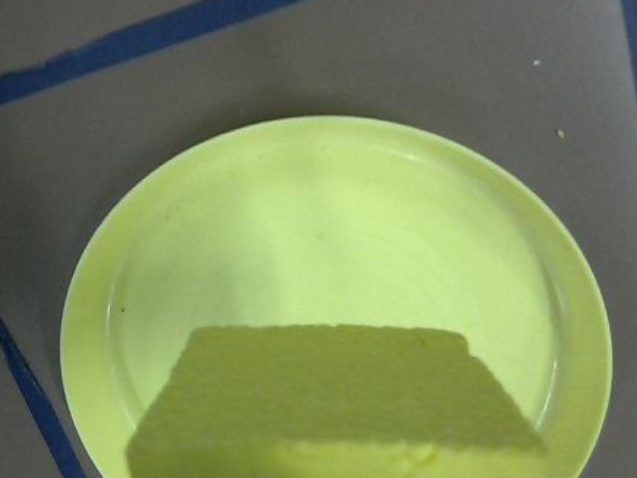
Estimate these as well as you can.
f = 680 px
- Guess how far point column 614, row 8 is from the lens. Answer in inches. Just the number.
= 8.2
- distance camera the pale yellow foam block at column 336, row 471
Answer in inches. Just the number.
= 3.6
- Camera distance of point column 612, row 94? Answer in inches. Just the number.
= 8.5
- I'd like the distance from the camera to point column 393, row 128. Answer in inches. Just the number.
= 8.4
- What is the depth value of point column 532, row 71? Answer in inches. Just the number.
= 8.4
- Determine the distance from the pale yellow foam block at column 336, row 471 to point column 532, row 71. Answer in inches. Just the number.
= 6.3
